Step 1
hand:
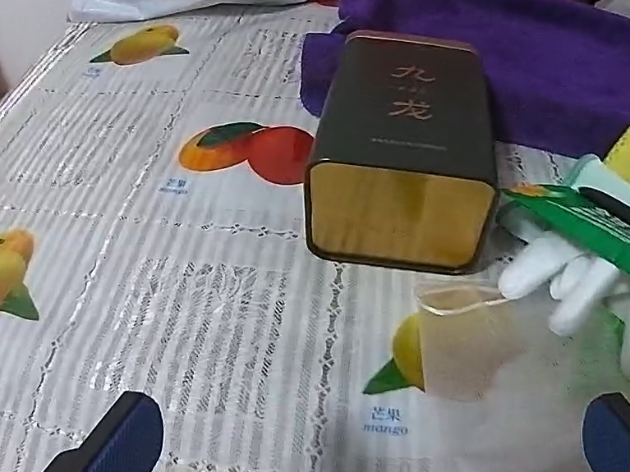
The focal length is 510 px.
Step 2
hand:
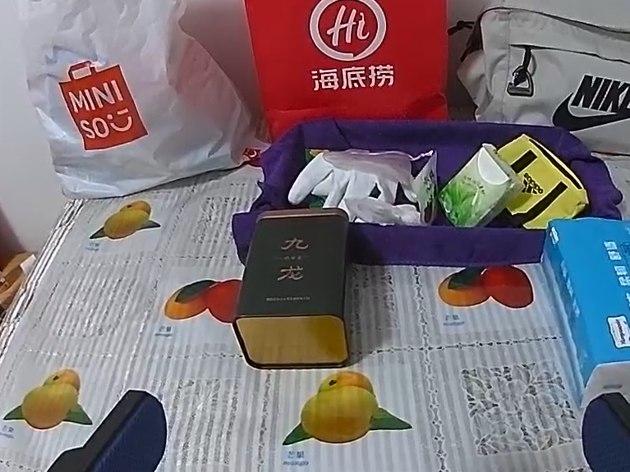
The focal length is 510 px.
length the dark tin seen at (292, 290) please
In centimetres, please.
Around 13.1 centimetres, longest side.

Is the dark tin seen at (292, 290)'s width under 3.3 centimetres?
No.

